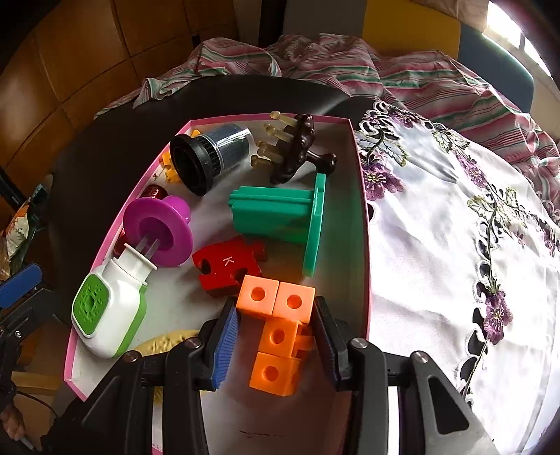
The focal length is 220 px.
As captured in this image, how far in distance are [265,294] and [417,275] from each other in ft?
0.38

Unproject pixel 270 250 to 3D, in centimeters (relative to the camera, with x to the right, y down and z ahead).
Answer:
(-0.3, 0.4, 14.8)

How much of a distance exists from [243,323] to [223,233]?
0.07 meters

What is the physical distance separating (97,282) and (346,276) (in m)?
0.16

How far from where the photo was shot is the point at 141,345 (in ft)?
0.33

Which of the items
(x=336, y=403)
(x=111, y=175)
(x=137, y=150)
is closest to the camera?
(x=336, y=403)

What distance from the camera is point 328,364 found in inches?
2.99

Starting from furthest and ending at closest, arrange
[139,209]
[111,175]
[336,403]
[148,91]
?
[148,91], [111,175], [139,209], [336,403]

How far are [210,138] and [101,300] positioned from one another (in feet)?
0.47

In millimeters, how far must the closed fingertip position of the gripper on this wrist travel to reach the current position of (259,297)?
21

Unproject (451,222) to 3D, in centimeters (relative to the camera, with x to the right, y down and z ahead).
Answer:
(17.3, -2.1, 15.9)

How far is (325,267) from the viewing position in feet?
0.46

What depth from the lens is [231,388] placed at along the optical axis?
0.344 feet

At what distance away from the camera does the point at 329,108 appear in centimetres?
28.1

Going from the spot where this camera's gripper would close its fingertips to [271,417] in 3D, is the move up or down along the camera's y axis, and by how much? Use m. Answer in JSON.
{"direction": "down", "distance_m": 0.063}

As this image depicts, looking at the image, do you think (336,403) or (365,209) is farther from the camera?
(365,209)

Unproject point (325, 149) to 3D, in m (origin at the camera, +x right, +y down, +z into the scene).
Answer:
(0.052, -0.098, 0.203)

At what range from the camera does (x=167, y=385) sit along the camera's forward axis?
5.3 centimetres

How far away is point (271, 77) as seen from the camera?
37.5 cm

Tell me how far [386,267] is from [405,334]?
0.05 metres

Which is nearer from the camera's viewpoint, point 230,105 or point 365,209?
point 365,209

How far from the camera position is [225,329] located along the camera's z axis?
9.0 cm

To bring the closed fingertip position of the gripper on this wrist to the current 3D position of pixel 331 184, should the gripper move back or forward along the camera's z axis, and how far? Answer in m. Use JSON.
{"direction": "forward", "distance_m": 0.047}

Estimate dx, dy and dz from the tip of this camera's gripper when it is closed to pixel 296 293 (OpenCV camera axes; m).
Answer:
(0.010, -0.011, -0.021)

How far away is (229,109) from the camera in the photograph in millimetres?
294

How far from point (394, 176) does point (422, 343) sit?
158 mm

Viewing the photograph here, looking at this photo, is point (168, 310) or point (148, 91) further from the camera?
point (148, 91)
